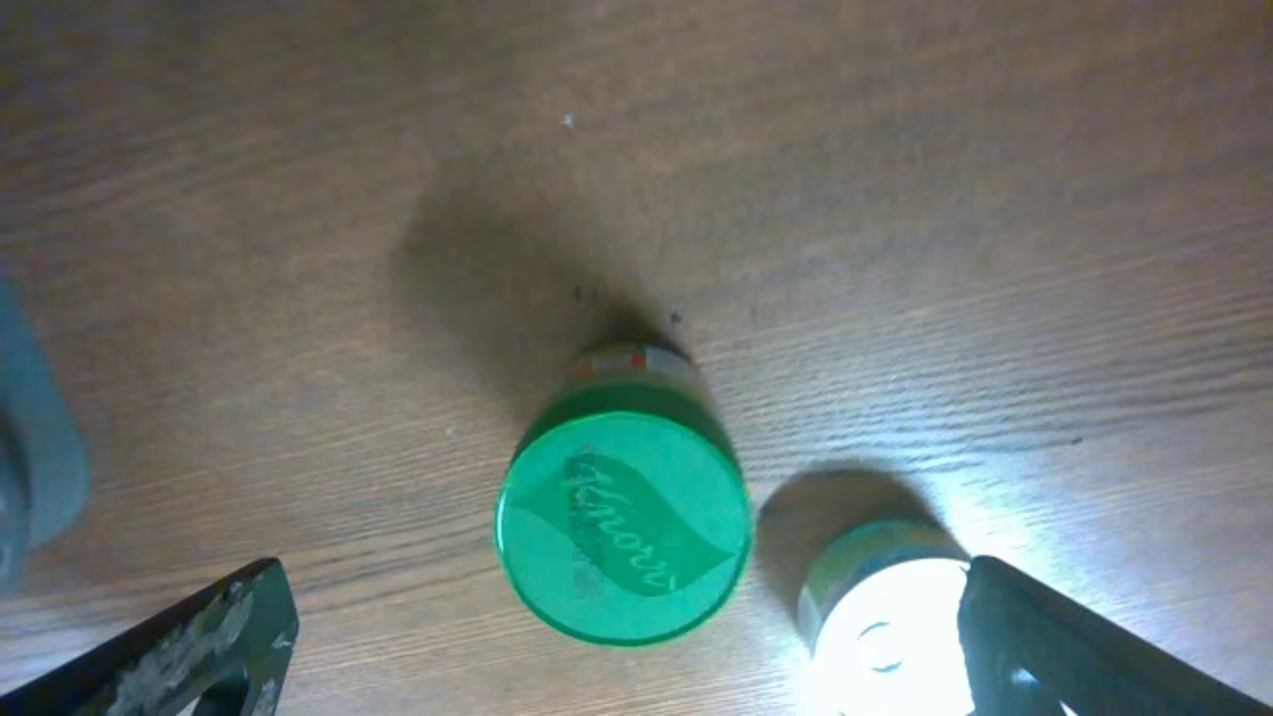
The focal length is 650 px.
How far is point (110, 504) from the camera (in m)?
0.255
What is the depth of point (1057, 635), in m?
0.073
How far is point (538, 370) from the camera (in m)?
0.239
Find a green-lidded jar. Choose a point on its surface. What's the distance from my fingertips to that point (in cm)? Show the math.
Where the fingertips would meet: at (629, 593), depth ~ 9.5 cm
Green-lidded jar: at (625, 508), depth ~ 16.1 cm
Forward = object depth - fingertip depth = 16.1 - 9.5 = 6.6 cm
Right of the fingertips ~ -0.1 cm
Down from the fingertips ~ 0.3 cm
Straight-line distance = sqrt(forward**2 + right**2 + down**2) = sqrt(6.6**2 + (-0.1)**2 + 0.3**2) = 6.6 cm
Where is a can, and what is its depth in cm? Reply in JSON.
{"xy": [878, 609], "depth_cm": 22.4}
